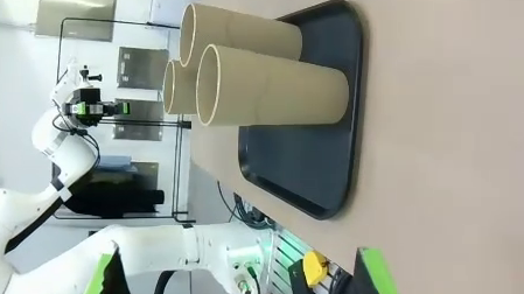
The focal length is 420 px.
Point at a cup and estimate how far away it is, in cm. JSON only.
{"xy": [207, 23], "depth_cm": 50.9}
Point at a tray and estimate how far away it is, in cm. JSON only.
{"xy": [300, 163], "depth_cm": 56.6}
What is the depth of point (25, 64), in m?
3.805
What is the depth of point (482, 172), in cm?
29.2
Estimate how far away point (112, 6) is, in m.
4.016
